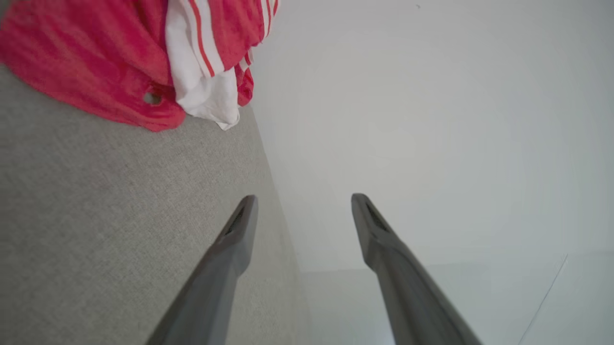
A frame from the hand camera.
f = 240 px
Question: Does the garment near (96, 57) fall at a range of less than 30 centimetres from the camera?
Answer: yes

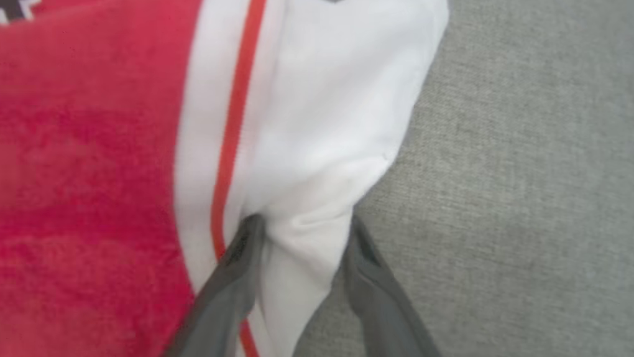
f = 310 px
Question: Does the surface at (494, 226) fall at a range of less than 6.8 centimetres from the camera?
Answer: no

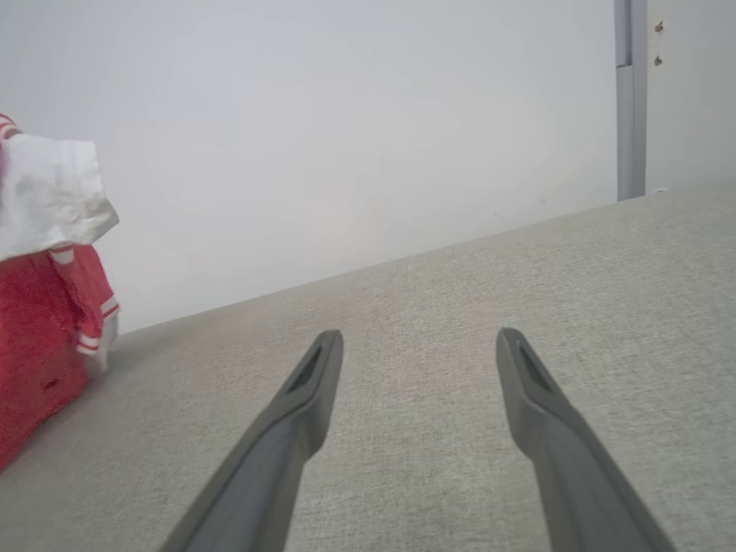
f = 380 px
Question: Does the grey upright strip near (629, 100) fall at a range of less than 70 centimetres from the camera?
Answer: yes

